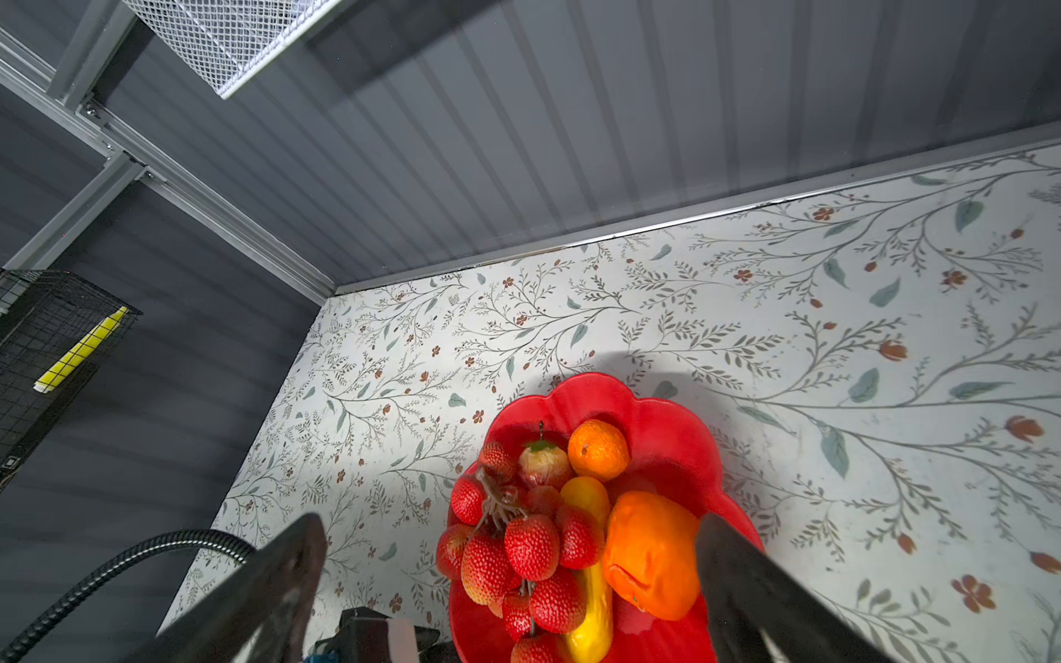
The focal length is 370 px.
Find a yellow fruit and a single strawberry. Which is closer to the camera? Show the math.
Yellow fruit: at (586, 499), depth ≈ 28.9 cm
Single strawberry: at (544, 464), depth ≈ 33.2 cm
Compare the depths: 28.9 < 33.2
Closer: yellow fruit
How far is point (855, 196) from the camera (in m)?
0.36
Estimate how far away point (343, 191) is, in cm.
61.4
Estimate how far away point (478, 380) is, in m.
0.49
